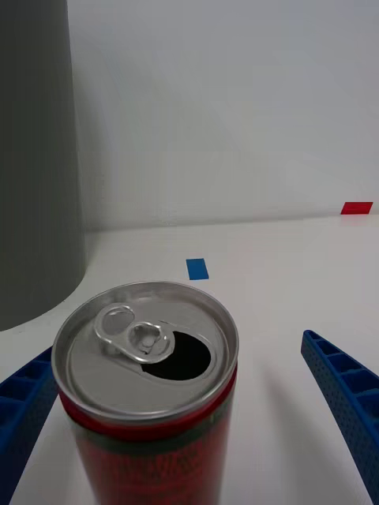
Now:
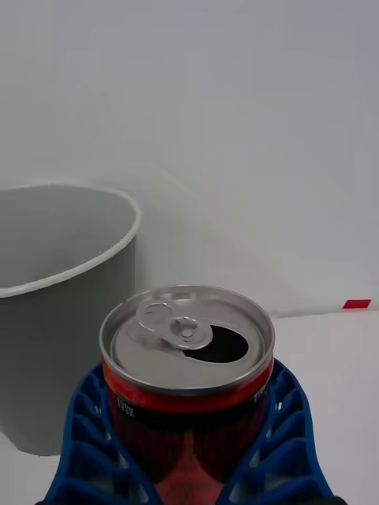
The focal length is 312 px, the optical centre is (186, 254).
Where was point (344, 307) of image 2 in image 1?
[342, 212]
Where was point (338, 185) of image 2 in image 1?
[333, 27]
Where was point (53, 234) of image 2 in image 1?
out of view
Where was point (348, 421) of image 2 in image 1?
[358, 299]
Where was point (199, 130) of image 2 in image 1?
out of view
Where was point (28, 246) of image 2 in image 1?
out of view
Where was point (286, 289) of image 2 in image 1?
[274, 181]
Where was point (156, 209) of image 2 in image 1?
[111, 52]
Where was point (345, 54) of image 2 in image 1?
out of view
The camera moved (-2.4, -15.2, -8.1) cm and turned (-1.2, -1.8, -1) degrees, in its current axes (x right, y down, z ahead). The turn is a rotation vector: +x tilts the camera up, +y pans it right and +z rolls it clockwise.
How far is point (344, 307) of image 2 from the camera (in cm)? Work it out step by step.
Match in image 1: (342, 212)
Lens distortion: small
With the camera's turn undone = (342, 212) rotated by (1.2, 1.8, 1) degrees = (356, 207)
Shift in y = 207 − 307 = -100 px
Pixels from centre = 207 − 254 = -47 px
Depth = (focal length × move down − pixels from centre × move ahead) ÷ shift = (312 × (-15.2) − (-47) × (-8.1)) ÷ (-100) = (-4742.4 − 380.7) ÷ (-100) = -5123.1 ÷ (-100) = 51.2 cm
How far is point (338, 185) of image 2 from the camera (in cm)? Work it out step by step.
Match in image 1: (333, 27)
Lens distortion: too large to triangulate
Depth by eye ≈ 38.8 cm
